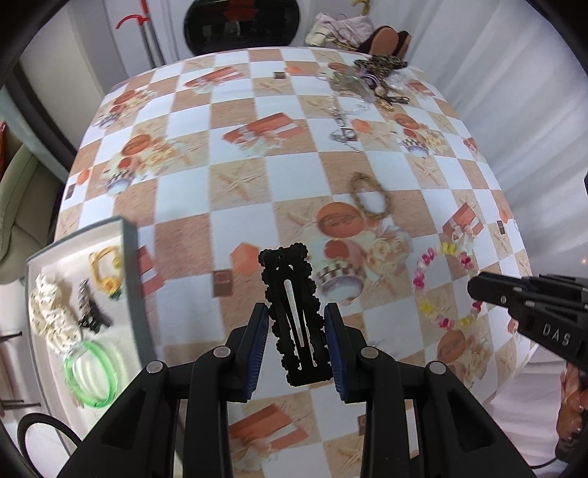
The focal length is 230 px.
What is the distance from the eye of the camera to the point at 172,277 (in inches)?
7.83

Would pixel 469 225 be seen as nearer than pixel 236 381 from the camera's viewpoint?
No

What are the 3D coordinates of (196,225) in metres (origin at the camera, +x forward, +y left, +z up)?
(0.217, 0.103, 0.027)

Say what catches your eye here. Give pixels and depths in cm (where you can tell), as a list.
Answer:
- braided bracelet (369, 197)
- black hair clip (296, 316): 12.1 cm
- table (235, 191): 23.2 cm

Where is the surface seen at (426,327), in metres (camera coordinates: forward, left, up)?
(0.213, -0.145, -0.085)

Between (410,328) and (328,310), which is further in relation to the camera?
(410,328)

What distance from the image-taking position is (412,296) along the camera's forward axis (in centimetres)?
22.1

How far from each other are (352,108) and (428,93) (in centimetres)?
26.8

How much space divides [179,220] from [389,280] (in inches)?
9.11

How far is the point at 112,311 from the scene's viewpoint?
0.569ft

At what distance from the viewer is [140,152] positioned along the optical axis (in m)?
0.235

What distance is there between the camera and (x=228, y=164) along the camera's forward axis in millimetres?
242

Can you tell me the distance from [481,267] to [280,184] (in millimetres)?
301

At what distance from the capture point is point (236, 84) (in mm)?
288

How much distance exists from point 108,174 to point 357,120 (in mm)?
370

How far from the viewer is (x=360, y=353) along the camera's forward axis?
0.254 ft

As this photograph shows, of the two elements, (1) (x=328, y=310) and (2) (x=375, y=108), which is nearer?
(1) (x=328, y=310)

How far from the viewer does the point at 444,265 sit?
0.779 ft
